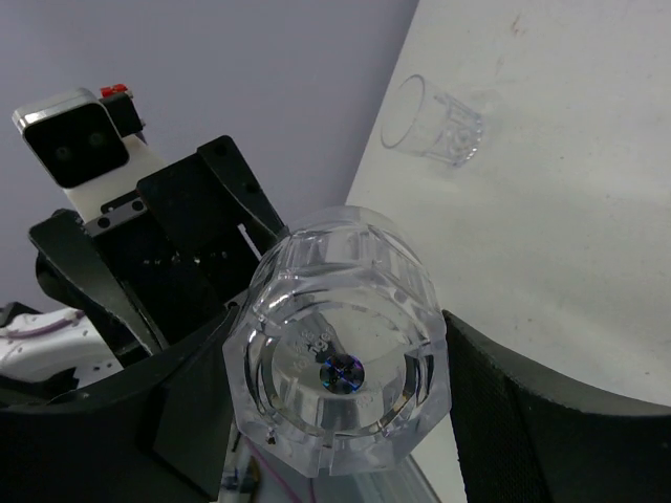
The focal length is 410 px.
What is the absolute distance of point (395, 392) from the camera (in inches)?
4.47

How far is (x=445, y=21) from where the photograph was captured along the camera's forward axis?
1.973 ft

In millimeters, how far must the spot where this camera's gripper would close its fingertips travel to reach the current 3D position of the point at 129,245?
145

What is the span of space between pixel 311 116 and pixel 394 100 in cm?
31.3

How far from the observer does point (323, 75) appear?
73.1cm

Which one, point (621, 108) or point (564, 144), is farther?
point (564, 144)

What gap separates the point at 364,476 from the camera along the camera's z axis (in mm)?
490

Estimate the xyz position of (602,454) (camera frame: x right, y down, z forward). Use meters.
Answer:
(0.034, 0.026, 0.053)

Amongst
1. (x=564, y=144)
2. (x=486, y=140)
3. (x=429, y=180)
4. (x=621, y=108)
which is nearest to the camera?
(x=621, y=108)

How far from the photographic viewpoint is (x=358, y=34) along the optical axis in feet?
2.38

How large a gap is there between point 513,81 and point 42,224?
435 millimetres

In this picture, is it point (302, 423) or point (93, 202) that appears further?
point (93, 202)

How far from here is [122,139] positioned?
23.7 cm

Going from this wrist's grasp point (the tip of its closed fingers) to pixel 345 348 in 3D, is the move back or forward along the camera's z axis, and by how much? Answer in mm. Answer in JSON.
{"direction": "back", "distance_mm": 39}

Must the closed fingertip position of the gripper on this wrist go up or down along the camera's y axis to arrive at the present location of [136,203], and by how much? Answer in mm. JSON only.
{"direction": "up", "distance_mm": 49}

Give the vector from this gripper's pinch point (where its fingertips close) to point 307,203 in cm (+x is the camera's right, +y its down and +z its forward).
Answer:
(-6.8, -12.3, 64.9)

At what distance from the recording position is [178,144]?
27.27 inches

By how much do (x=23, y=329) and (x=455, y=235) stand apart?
1.507 ft

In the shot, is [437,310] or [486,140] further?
[486,140]

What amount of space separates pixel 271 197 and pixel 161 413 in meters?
0.72

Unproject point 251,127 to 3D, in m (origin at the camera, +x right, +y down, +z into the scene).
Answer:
(-0.163, -0.229, 0.721)

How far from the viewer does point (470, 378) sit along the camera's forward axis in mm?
102

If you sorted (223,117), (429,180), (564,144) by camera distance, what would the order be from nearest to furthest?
(564,144)
(429,180)
(223,117)

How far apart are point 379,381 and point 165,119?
690mm

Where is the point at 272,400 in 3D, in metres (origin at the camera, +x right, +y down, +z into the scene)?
(-0.020, 0.039, 0.113)

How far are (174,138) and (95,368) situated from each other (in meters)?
0.41

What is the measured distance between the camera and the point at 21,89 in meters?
0.60
